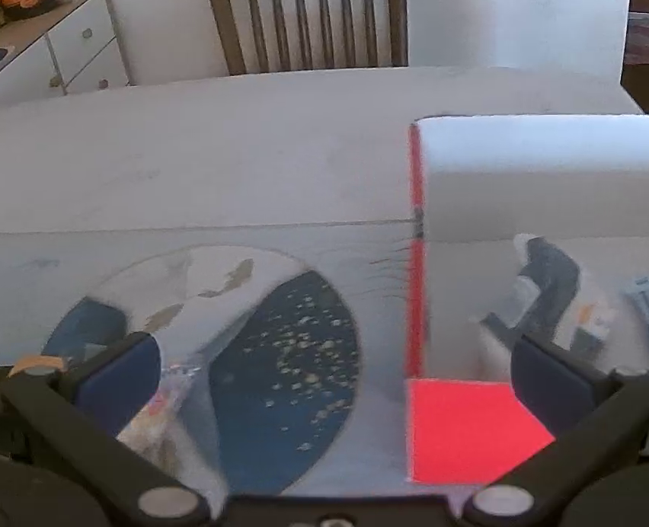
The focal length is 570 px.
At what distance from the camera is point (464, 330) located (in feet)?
1.226

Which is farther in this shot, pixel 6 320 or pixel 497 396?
pixel 6 320

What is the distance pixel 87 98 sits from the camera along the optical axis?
737 millimetres

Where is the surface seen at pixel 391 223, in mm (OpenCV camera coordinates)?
(56, -33, 467)

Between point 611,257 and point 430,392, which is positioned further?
point 611,257

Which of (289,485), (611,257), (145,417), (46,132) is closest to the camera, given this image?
(289,485)

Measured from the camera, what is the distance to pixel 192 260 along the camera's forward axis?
464 mm

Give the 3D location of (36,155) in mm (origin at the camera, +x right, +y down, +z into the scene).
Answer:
(-362, -127, 638)

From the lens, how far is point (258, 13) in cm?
123.2

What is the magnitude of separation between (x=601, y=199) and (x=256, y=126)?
1.224 ft

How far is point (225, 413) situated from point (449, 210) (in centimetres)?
21.5

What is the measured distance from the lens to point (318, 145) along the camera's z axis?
0.565 metres

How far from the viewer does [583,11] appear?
45.89 inches

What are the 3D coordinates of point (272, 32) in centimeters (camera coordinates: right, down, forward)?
(-12.8, -55.1, 127.8)

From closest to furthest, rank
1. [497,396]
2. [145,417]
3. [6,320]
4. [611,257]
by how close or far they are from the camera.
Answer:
[497,396] < [145,417] < [611,257] < [6,320]

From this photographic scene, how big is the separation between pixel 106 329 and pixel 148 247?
0.307 ft

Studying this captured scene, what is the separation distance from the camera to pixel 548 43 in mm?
1236

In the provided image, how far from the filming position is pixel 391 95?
622 millimetres

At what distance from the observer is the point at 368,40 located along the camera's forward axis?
1.238 meters

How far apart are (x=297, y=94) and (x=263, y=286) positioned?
31.1cm

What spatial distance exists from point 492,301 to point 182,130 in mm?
410

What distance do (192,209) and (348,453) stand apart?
0.933ft

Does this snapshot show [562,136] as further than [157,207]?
No
